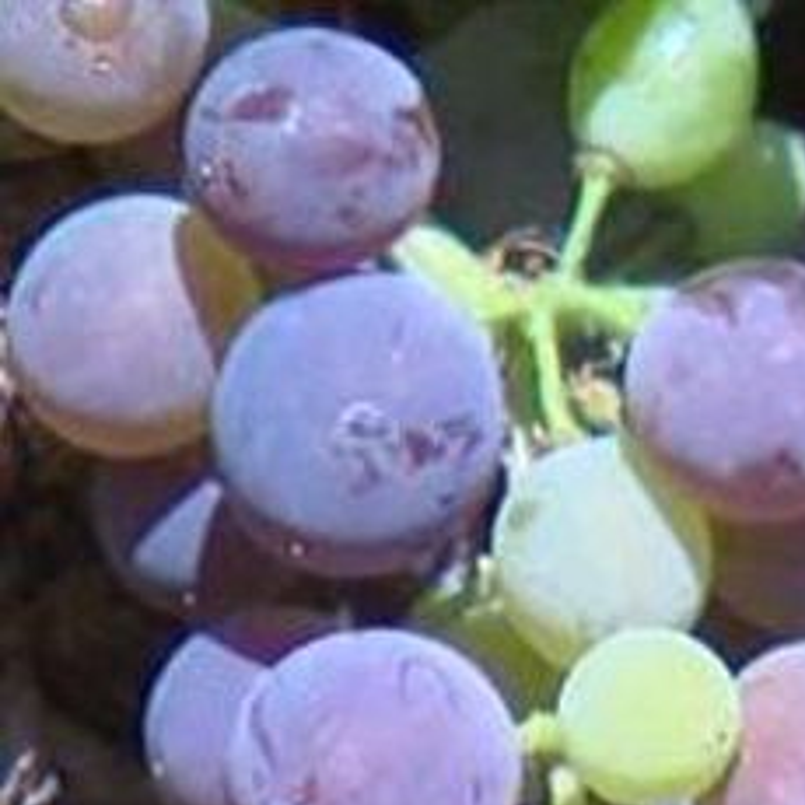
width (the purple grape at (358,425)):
1.4 cm
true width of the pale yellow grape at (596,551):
1.1 cm
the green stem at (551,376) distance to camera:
30.5 cm
